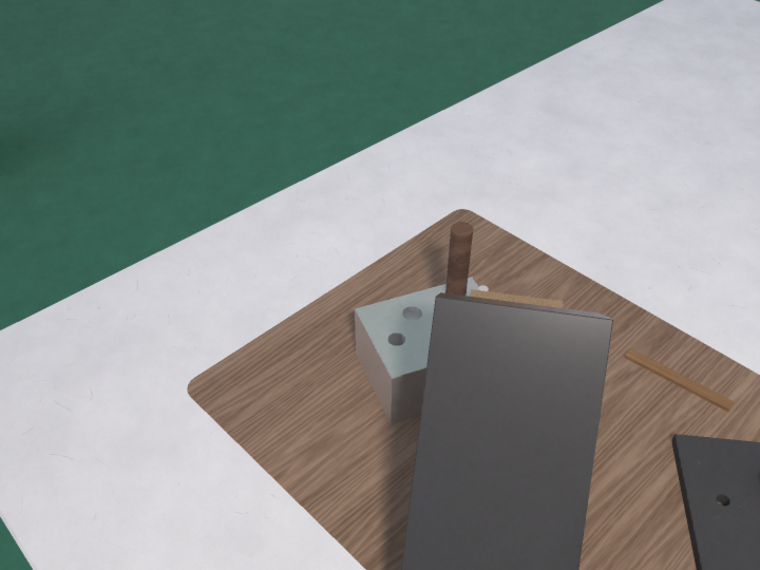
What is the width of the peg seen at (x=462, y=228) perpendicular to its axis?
Approx. 1.6 centimeters.
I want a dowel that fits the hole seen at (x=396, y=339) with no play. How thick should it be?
Approx. 1.3 centimeters.
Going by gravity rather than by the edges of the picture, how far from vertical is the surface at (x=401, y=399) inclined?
Approx. 0 deg.
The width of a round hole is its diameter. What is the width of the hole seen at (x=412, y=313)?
Approx. 1.5 centimeters.
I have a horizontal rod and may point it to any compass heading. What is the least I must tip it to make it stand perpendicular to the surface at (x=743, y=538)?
Approx. 90 deg.
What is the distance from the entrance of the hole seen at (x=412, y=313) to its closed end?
Approx. 0.5 centimeters.
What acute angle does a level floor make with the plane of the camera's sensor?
Approx. 47 deg.
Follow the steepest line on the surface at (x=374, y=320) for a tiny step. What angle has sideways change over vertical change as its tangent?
Approx. 90 deg.
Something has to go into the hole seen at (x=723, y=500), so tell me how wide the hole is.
Approx. 0.9 centimeters.
